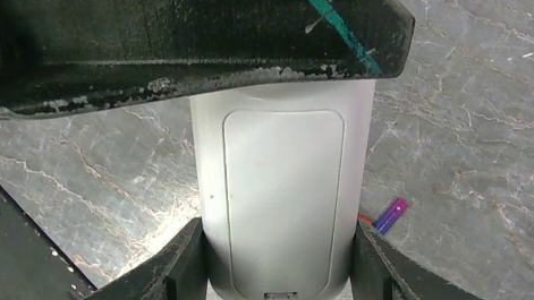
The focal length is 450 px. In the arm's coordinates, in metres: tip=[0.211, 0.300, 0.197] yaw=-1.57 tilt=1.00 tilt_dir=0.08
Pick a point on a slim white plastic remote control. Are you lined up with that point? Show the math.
Slim white plastic remote control: at (279, 147)
Going straight down, the gripper lands at: (279, 228)
Offset right in the image ≈ 0.007 m
Offset up in the image ≈ 0.019 m
Image right, in the arm's axes = (cos(yaw), sin(yaw)) = (cos(-1.57), sin(-1.57)) = (0.001, -1.000)
Image up, in the arm's axes = (-sin(yaw), cos(yaw)) = (1.000, 0.001)
Move = offset right * image right + offset up * image up = 0.007 * (0.001, -1.000) + 0.019 * (1.000, 0.001) = (0.019, -0.007) m
Goal = tip + move = (0.211, 0.300) + (0.019, -0.007) = (0.230, 0.293) m
Distance to move = sqrt(0.019^2 + (-0.007)^2) = 0.02025 m
Lined up (within 0.02 m)? 0.02025 >= 0.02, so no
